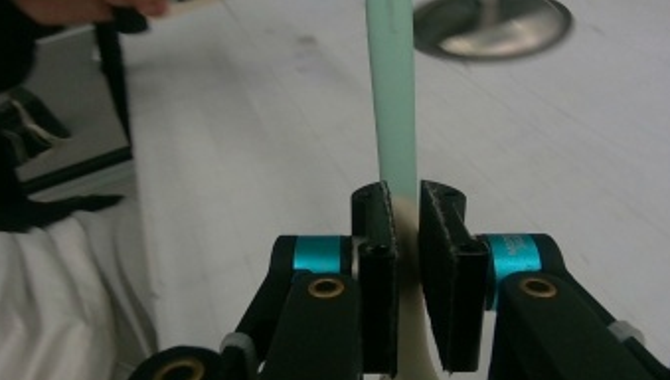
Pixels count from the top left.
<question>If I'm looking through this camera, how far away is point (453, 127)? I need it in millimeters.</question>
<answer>285 mm</answer>
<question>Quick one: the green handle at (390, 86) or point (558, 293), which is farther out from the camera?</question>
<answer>the green handle at (390, 86)</answer>
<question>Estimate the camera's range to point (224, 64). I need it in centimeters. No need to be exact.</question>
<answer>41 cm</answer>
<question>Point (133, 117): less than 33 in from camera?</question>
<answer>yes</answer>
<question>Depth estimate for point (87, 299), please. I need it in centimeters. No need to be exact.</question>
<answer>31 cm</answer>
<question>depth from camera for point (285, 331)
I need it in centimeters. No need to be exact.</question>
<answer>6 cm</answer>
